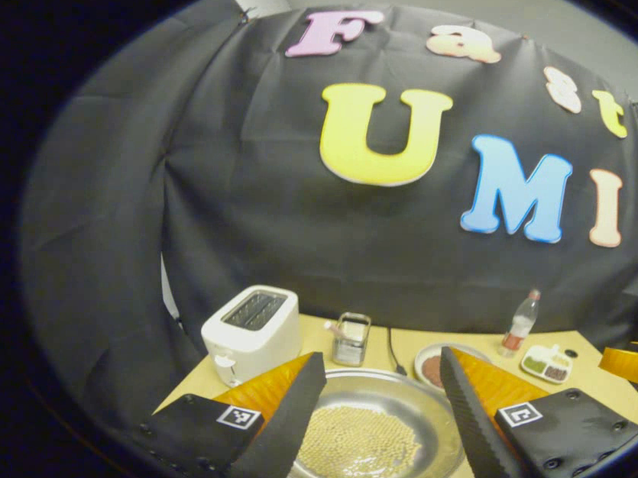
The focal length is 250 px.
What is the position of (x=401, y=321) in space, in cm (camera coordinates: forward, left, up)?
(67.2, -24.2, -28.9)

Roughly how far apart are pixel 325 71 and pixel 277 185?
414 millimetres

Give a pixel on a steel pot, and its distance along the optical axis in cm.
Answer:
(416, 413), 28.0 cm

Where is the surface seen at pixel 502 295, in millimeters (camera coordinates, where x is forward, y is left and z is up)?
(569, -547, -197)

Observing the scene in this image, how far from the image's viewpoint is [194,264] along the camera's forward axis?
78.8 centimetres

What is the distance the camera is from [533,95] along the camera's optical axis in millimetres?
392

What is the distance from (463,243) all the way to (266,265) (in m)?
0.577

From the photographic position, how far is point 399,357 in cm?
50.7

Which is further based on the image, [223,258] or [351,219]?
[223,258]

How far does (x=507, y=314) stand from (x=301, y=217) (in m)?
0.735

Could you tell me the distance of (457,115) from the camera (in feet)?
1.632

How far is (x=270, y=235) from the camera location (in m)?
0.706

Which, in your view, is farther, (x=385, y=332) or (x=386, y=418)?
(x=385, y=332)

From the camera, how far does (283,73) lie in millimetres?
589

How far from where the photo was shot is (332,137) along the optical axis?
599 mm

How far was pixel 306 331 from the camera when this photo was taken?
62.7cm

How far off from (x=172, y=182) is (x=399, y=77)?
32.87 inches
